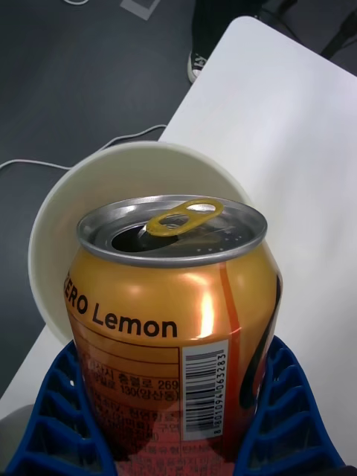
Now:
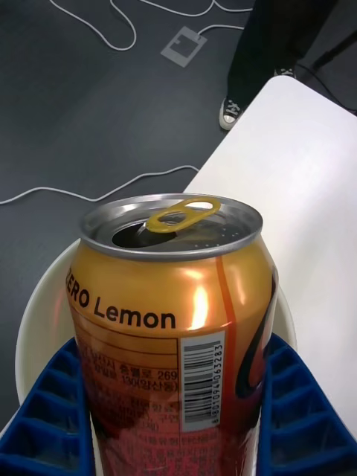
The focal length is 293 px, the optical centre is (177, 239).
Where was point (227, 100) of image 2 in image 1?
[194, 54]
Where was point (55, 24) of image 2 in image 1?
out of view
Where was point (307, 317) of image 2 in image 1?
[280, 244]
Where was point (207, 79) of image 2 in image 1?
[171, 31]
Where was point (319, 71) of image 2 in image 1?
[284, 15]
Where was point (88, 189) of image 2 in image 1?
[62, 157]
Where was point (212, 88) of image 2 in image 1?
[177, 41]
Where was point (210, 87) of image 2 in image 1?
[175, 40]
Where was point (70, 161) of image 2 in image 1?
[39, 130]
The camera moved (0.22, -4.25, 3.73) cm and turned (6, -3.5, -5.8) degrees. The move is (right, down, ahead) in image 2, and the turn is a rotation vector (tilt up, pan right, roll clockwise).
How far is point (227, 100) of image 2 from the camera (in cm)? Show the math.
Match in image 1: (194, 54)
Lens distortion: small
Corrected for the turn = (194, 54) rotated by (-6, 3.5, 5.8) degrees = (227, 97)
Parallax in y = 97 - 100 = -3 px, too small to triangulate
Depth ≈ 141.8 cm
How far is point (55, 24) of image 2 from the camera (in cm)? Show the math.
Match in image 1: out of view, so can't triangulate
Depth ≈ 154.8 cm
